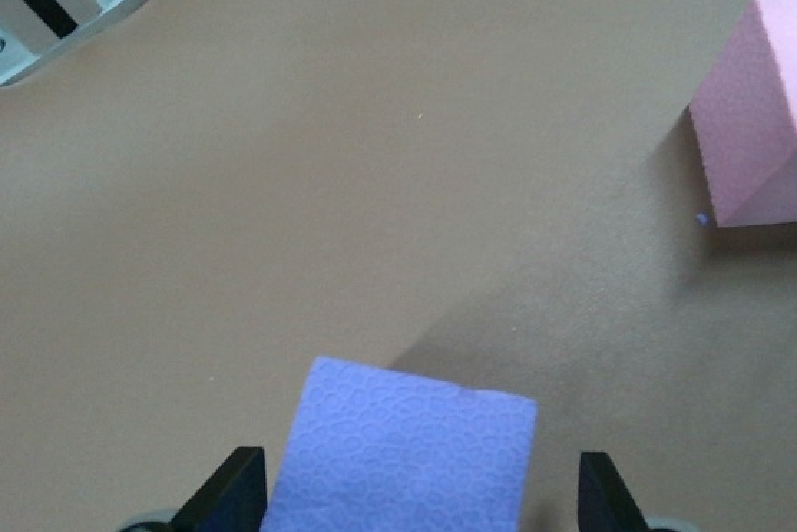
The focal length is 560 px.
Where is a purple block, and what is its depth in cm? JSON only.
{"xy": [393, 509], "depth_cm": 13.1}
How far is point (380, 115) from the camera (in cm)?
24.1
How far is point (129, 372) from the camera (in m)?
0.21
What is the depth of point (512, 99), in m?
0.24
